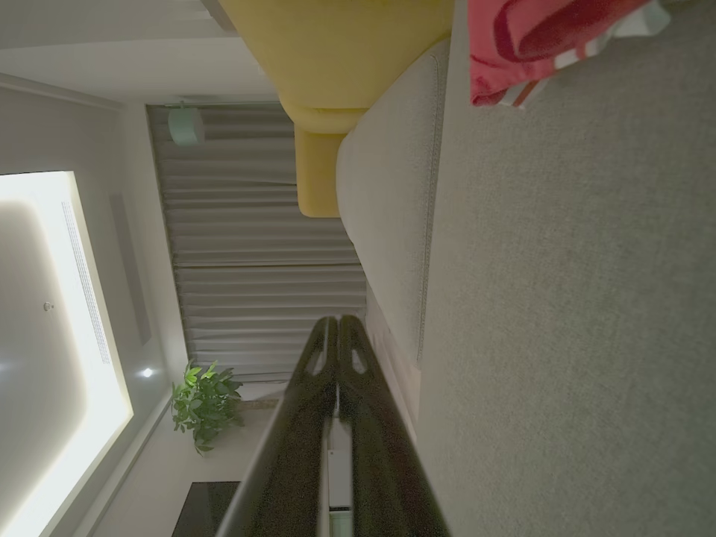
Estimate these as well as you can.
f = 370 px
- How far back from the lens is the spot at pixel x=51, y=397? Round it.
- 8ft
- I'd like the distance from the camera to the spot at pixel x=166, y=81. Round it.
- 8ft
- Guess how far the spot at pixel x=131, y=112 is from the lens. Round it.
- 11ft
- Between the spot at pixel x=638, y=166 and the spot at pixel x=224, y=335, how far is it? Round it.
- 14ft
